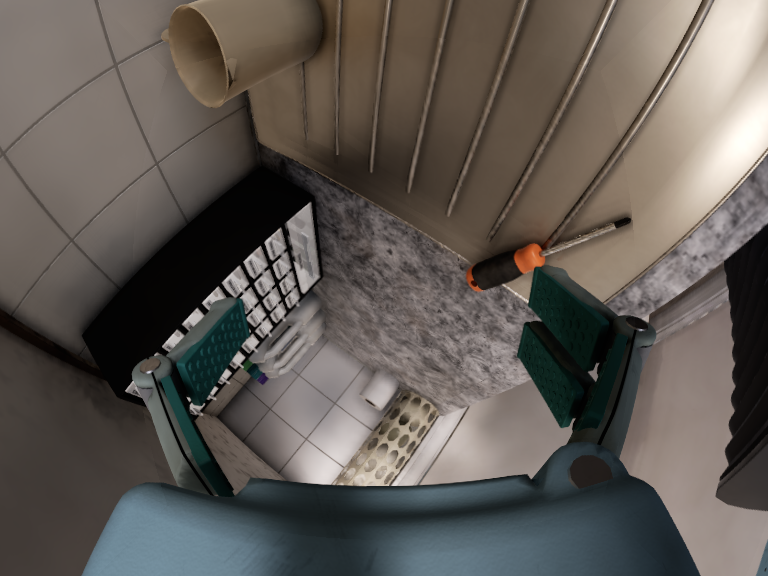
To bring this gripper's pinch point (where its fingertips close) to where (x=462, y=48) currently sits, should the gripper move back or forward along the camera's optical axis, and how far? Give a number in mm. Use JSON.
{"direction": "forward", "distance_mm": 71}

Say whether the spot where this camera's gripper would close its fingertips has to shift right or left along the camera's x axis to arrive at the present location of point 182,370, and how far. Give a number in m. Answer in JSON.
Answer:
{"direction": "left", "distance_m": 0.063}

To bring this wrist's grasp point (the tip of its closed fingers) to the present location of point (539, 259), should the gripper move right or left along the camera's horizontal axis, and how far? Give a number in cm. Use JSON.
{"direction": "right", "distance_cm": 15.3}

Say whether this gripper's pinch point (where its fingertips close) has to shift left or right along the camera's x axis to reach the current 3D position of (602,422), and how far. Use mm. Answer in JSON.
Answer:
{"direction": "right", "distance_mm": 41}

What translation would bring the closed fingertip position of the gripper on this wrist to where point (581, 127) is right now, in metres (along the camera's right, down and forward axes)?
(0.150, -0.135, 0.062)

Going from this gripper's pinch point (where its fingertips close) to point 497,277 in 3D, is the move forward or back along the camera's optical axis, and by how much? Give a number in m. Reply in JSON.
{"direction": "forward", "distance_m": 0.202}

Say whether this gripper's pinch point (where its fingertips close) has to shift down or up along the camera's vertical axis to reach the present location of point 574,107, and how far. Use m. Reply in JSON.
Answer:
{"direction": "up", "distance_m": 0.147}

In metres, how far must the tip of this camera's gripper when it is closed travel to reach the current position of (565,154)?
0.209

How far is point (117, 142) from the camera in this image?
10.34 inches

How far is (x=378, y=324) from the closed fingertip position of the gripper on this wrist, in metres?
0.604

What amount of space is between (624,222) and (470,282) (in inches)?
7.47

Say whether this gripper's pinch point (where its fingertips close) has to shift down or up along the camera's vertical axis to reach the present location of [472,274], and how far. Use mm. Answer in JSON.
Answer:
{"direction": "up", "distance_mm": 27}

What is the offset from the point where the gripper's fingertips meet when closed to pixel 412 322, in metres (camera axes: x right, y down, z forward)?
(0.054, 0.055, 0.485)

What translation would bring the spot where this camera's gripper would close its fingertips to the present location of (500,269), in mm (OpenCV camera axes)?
(123, -31, 194)

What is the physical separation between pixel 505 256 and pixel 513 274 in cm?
2.1

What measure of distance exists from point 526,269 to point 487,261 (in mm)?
50

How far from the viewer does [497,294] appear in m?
0.402

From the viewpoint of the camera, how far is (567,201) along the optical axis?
247 mm

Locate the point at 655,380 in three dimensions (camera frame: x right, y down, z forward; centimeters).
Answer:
(111.2, 37.9, 94.3)

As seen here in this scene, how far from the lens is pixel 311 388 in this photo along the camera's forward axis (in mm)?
1025
